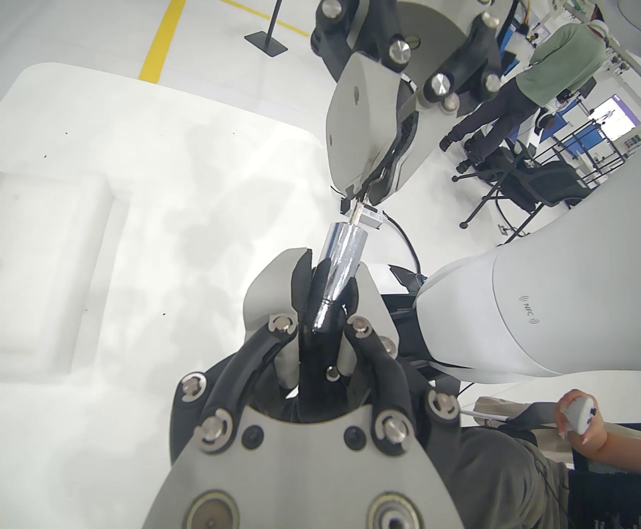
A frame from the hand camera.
distance camera the spot at (129,307) Answer: Approximately 11.9 in.
The spot at (191,245) or the spot at (111,280): which one is farther away from the camera? Answer: The spot at (191,245).
Seen from the camera, which is farther off, the spot at (202,265) or the spot at (564,167)? Answer: The spot at (564,167).
How far from the camera would you say the spot at (191,431) is? Answer: Approximately 2.4 in.
If I'm looking through this camera, how far away is the spot at (479,423)? Answer: Approximately 35.0 in.
